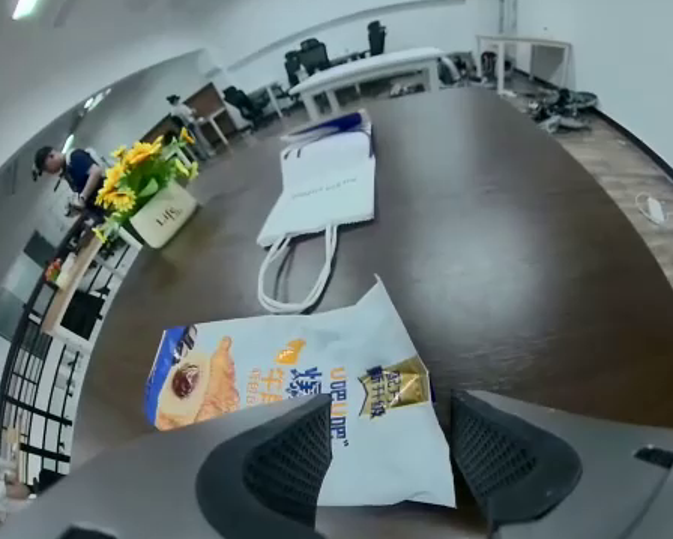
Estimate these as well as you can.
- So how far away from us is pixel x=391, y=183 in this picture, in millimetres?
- 238mm.
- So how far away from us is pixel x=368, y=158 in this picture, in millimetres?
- 276mm.
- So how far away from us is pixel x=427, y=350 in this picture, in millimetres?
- 125mm.
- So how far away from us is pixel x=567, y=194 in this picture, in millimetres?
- 138mm.
